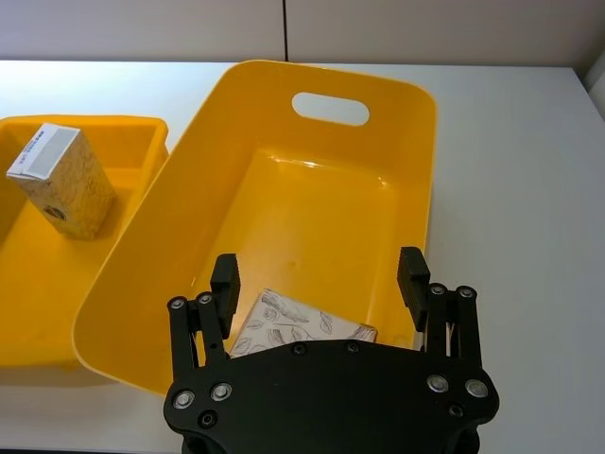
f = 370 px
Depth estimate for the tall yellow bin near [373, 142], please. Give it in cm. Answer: 41.6 centimetres
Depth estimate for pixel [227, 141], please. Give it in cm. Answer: 39.1 centimetres
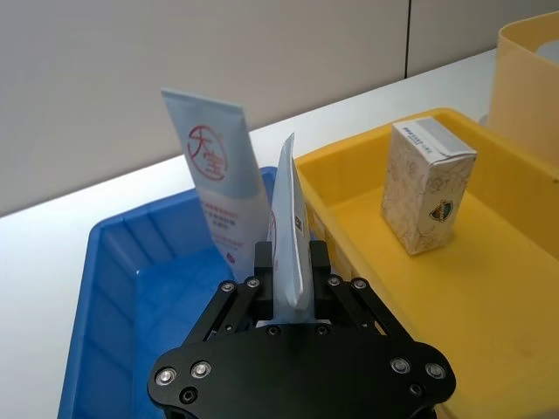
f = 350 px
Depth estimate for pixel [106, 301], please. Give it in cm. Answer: 26.1 centimetres
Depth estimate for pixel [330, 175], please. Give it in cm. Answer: 33.5 centimetres
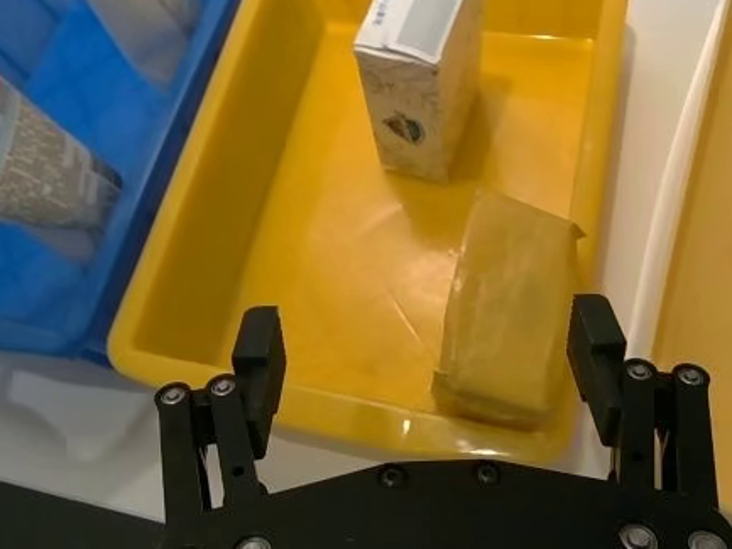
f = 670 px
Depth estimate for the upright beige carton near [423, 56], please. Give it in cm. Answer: 24.9 centimetres
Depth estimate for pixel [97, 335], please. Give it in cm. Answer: 28.2 centimetres
